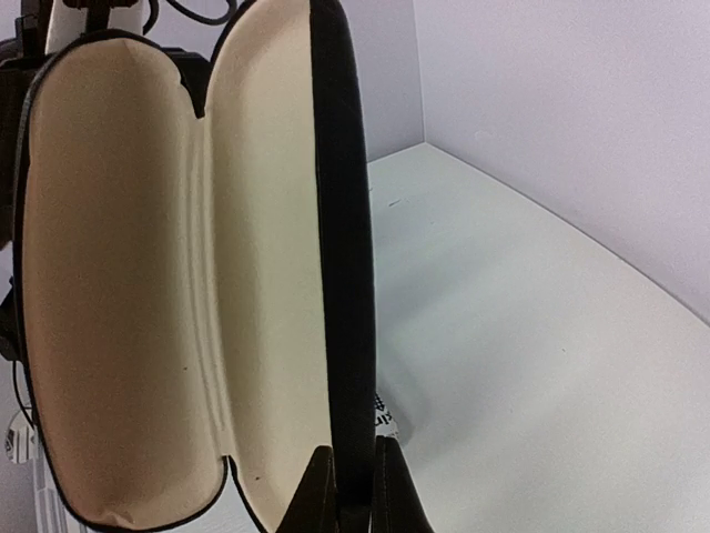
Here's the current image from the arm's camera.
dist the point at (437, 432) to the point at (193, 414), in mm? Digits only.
286
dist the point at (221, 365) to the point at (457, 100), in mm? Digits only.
697
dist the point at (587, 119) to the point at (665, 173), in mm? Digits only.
135
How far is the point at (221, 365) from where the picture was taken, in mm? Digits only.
117
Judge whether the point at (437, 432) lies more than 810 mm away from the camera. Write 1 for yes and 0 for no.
0
